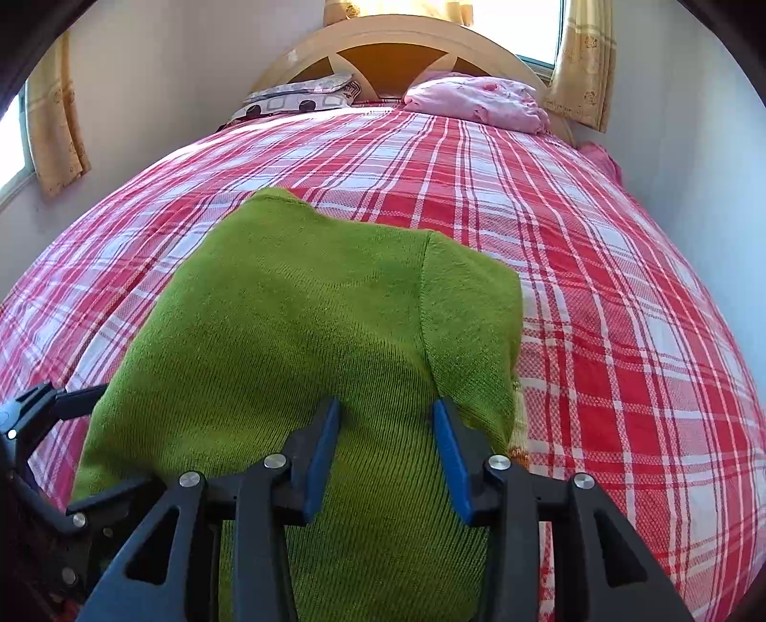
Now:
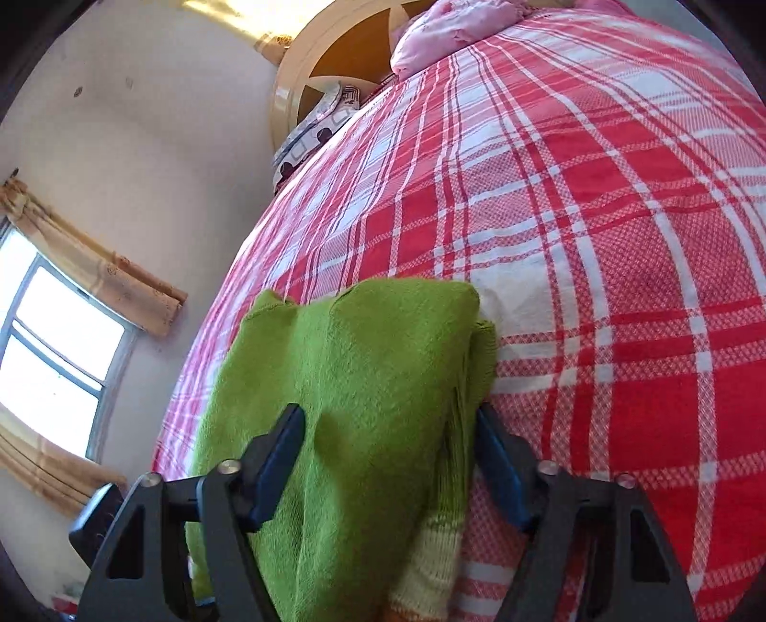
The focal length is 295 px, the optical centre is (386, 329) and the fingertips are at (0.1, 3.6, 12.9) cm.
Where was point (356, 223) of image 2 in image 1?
[372, 192]
